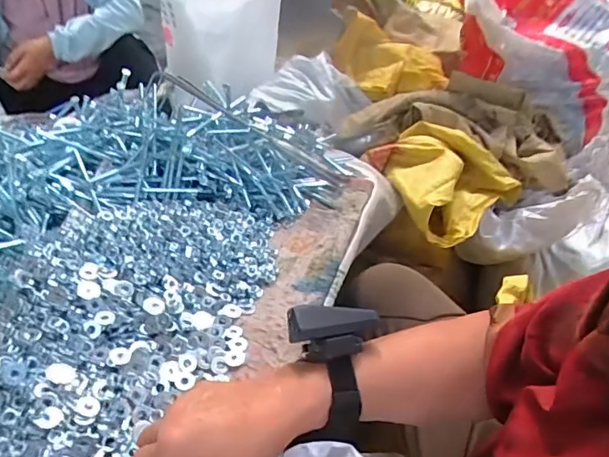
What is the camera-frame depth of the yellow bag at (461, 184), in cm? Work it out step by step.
Edges: (401, 133), (478, 227)
Physical span across the view ≈ 19.8 cm
Span in the image = √((478 - 401)² + (227 - 133)²) = 122 px
Focal length ≈ 490 px
Distance = focal length · physical span / span in the image = 490 · 19.8 / 122 = 79.5 cm
